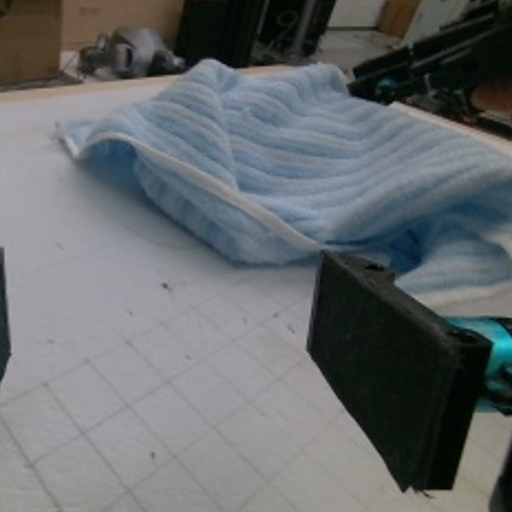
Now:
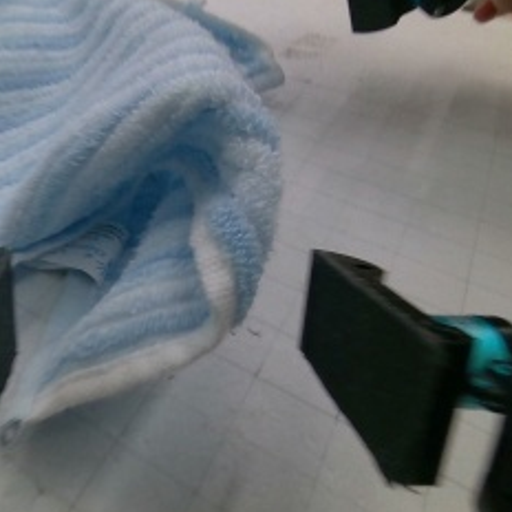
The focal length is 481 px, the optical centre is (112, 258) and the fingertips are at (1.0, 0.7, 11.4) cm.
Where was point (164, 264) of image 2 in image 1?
[464, 256]
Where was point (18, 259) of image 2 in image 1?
[335, 249]
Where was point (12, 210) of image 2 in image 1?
[350, 216]
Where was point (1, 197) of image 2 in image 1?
[322, 212]
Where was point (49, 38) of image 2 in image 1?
[341, 132]
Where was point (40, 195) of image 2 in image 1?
[376, 209]
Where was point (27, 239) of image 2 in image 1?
[350, 236]
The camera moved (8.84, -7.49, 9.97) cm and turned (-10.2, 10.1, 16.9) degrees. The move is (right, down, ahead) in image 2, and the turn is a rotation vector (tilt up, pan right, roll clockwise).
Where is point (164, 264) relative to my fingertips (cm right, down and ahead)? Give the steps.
Same point in image 1: (464, 256)
Lens distortion: small
Corrected for the turn = (464, 256) rotated by (10.2, -10.1, -16.9) degrees = (331, 91)
Parallax in y = 91 − 264 = -173 px
Pixels from centre = 91 − 258 = -167 px
Depth = (focal length × move down − pixels from centre × move ahead) ÷ parallax = (481 × (-7.49) − (-167) × 9.97) ÷ (-173) = (-3602.69 − (-1664.99)) ÷ (-173) = -1937.7 ÷ (-173) = 11.2 cm
Right of the camera = (x − centre x) × depth ÷ focal length = (164 − 112) × 11.2 ÷ 481 = 1.2 cm
Down from the camera = (y − centre y) × depth ÷ focal length = (264 − 258) × 11.2 ÷ 481 = 0.1 cm
Offset = (right, down, depth) − fingertips = (1.2, 0.1, 11.2) − (1.0, 0.7, 11.4) = (0.2, -0.6, -0.2) cm
Between the fingers? yes
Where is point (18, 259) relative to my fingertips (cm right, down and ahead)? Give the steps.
Same point in image 1: (335, 249)
Lens distortion: small
Corrected for the turn = (335, 249) rotated by (10.2, -10.1, -16.9) degrees = (221, 115)
Parallax in x = 221 − 18 = 203 px
Pixels from centre = 221 − 112 = 109 px
Depth = (focal length × move right − pixels from centre × move ahead) ÷ parallax = (481 × 8.84 − 109 × 9.97) ÷ 203 = (4252.04 − 1086.73) ÷ 203 = 3165.31 ÷ 203 = 15.6 cm
Right of the camera = (x − centre x) × depth ÷ focal length = (18 − 112) × 15.6 ÷ 481 = -3.0 cm
Down from the camera = (y − centre y) × depth ÷ focal length = (259 − 258) × 15.6 ÷ 481 = 0.0 cm
Offset = (right, down, depth) − fingertips = (-3.0, 0.0, 15.6) − (1.0, 0.7, 11.4) = (-4.0, -0.7, 4.2) cm
Between the fingers? no
